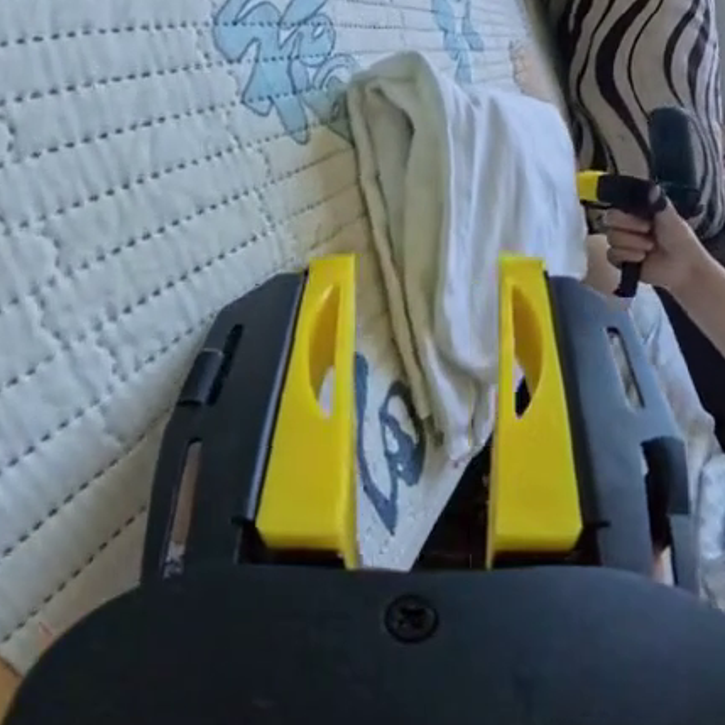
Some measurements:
true distance the shirt @ column 450, row 212 to point column 97, row 474 (cm)	14.5
point-to-point distance point column 514, row 514–point column 556, row 48 (cm)	90.2
depth to the shirt @ column 450, row 212 (cm)	17.3
point column 227, row 218 depth estimate (cm)	12.4
point column 97, row 474 z distance from camera (cm)	9.5
point column 2, row 149 depth (from camera) (cm)	7.5
further back: point column 514, row 514 or point column 286, row 298	point column 286, row 298
point column 392, row 419 depth estimate (cm)	18.3
